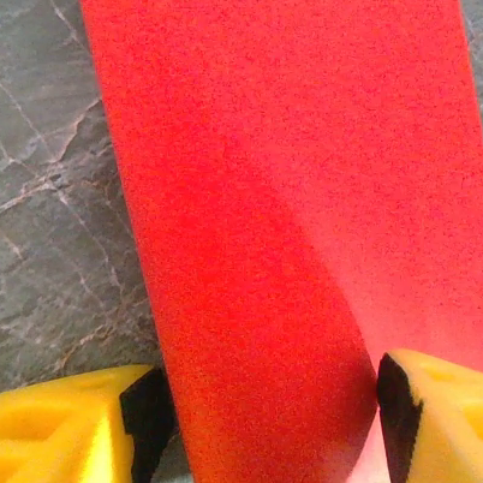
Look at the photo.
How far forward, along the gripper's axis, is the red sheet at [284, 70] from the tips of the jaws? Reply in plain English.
The gripper's remaining advance to be level with the red sheet is 0.028 m.

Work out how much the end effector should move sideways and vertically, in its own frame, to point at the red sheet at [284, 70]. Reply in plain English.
In the gripper frame, pointing the fingers straight at the red sheet at [284, 70] calls for a shift of 0.005 m right and 0.054 m up.

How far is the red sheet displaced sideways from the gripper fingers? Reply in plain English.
The side-to-side move that centers the gripper on the red sheet is 0.005 m right.

